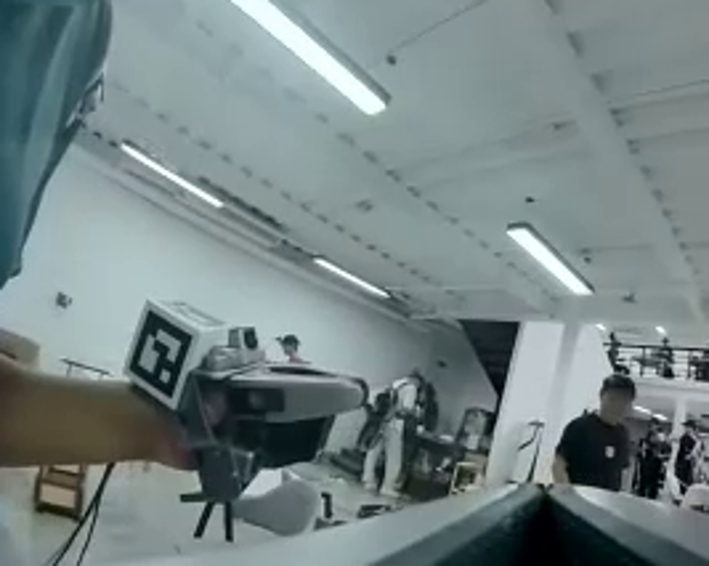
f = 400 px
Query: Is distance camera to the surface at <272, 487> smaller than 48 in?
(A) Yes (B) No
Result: B
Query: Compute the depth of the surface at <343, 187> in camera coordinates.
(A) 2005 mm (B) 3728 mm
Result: B
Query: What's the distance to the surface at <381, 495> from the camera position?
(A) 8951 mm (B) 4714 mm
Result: B
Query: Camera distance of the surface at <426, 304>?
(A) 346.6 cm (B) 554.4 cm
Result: B
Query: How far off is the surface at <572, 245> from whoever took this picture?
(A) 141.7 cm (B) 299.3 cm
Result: B
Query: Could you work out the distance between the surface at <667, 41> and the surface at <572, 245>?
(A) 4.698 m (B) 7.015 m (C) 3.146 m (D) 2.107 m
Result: D
